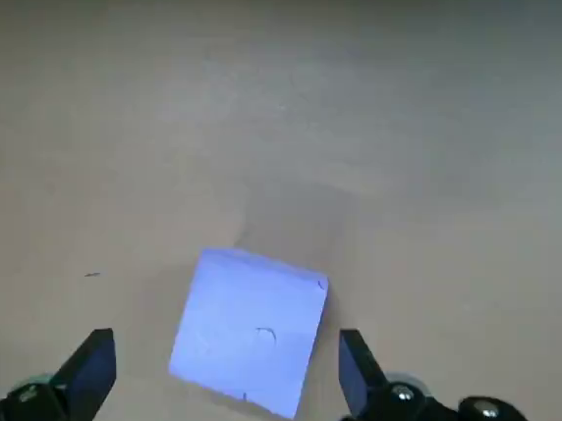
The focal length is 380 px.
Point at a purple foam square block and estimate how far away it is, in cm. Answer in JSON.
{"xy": [252, 329], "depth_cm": 17.2}
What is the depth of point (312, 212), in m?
0.23
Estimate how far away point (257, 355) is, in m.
0.17
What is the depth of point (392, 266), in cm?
22.2
